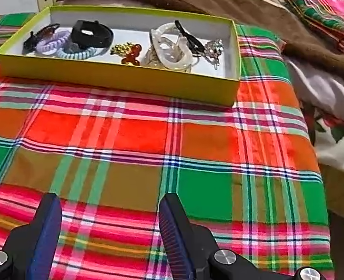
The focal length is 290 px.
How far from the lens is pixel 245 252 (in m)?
0.19

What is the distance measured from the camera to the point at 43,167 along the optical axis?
0.23 m

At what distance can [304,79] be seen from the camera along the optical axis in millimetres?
462

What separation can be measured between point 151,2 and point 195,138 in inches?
13.30

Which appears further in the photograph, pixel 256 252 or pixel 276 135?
pixel 276 135

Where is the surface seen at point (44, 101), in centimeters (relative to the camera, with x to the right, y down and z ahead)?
(-13.1, -4.0, 28.1)

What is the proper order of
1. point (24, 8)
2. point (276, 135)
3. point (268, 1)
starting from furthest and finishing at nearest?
point (24, 8)
point (268, 1)
point (276, 135)

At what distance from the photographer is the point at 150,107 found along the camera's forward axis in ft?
0.94

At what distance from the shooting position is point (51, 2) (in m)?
1.15

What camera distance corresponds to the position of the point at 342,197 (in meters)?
0.50

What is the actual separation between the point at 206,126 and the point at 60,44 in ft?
0.71

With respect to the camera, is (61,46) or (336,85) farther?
(336,85)

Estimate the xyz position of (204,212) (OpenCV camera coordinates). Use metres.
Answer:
(0.026, 0.054, 0.213)

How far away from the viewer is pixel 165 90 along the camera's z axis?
29.3 centimetres

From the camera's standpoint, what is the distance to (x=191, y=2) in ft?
1.66

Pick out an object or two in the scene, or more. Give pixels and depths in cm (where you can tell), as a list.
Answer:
- plaid cloth (110, 151): 24.4 cm
- yellow-green shallow box (110, 78): 29.1 cm
- black band (92, 33)

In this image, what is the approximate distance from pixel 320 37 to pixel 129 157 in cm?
55.0

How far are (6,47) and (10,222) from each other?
229 millimetres
